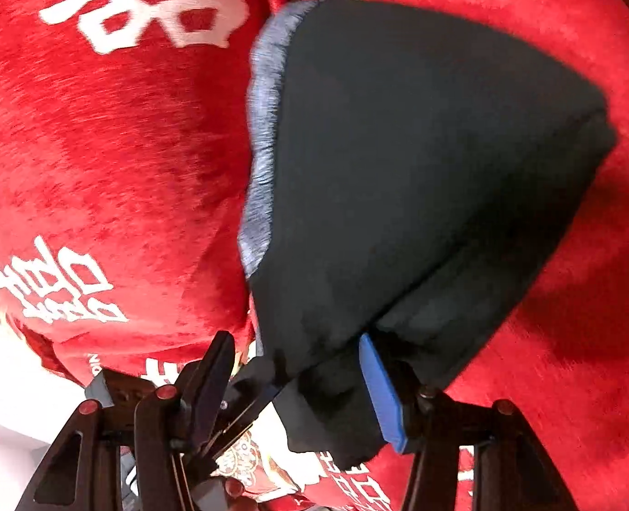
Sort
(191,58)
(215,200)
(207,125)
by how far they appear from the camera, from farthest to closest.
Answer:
(215,200)
(207,125)
(191,58)

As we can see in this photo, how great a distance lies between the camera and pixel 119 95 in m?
0.156

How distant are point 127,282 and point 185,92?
27.0 centimetres

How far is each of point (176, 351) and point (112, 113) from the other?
1.750 feet

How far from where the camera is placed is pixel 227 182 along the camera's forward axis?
27.4 cm

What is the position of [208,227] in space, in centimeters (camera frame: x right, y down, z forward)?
(-12.0, -3.2, 30.2)

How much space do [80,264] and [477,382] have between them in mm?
427

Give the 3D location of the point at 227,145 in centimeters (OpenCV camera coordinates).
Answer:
(-8.0, -10.4, 24.1)

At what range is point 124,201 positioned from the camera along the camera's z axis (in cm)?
23.2

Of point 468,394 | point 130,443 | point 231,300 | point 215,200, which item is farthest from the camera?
point 231,300

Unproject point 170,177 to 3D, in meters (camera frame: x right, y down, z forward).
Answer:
(-0.133, -0.074, 0.231)

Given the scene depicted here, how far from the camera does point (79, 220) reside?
228 mm

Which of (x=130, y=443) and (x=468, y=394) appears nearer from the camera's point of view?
(x=130, y=443)

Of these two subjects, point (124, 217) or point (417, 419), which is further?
point (124, 217)

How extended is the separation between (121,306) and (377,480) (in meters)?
0.437

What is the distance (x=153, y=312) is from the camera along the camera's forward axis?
0.388 metres

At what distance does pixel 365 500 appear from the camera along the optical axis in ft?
0.921

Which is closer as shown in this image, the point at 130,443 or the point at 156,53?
the point at 130,443

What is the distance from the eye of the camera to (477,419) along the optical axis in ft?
0.210

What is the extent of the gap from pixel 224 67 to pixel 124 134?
0.101 metres

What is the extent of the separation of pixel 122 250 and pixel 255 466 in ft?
2.885

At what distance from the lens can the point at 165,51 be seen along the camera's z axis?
0.482 ft

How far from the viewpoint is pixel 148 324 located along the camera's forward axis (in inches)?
16.61
